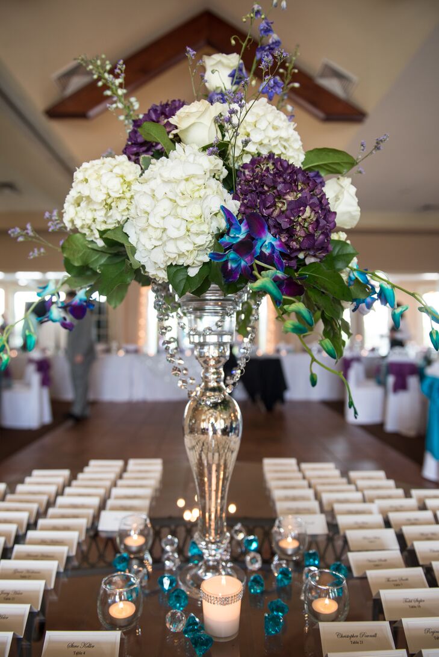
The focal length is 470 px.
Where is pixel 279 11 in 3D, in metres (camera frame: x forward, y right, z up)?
(3.63, 0.46, 2.45)

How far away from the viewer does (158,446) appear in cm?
437

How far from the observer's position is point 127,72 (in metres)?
4.51

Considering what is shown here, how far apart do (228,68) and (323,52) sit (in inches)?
153

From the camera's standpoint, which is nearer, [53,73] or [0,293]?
[53,73]

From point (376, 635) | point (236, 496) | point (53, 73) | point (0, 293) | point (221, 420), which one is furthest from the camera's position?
point (0, 293)

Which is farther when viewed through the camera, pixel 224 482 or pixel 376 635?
pixel 224 482

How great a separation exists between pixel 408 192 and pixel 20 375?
709 centimetres

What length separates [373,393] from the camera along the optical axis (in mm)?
5699

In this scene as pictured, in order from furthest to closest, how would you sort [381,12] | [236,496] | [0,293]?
[0,293] > [381,12] > [236,496]

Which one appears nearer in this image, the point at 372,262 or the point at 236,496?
the point at 236,496

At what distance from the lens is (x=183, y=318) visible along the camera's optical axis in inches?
40.4

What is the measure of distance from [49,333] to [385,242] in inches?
379

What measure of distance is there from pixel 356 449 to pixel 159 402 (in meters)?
3.25

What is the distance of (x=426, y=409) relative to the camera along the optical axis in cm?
515

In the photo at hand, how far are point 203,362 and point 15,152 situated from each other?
6149 millimetres

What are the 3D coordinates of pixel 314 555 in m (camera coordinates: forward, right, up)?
(0.96, 0.19, -0.46)

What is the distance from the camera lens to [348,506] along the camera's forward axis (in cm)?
113

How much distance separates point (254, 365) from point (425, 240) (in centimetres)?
573

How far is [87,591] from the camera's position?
86cm

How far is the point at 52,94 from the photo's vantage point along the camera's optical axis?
4.72m

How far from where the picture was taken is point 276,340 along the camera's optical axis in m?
11.3

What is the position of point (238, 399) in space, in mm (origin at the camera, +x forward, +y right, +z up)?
(6797, 278, -1029)
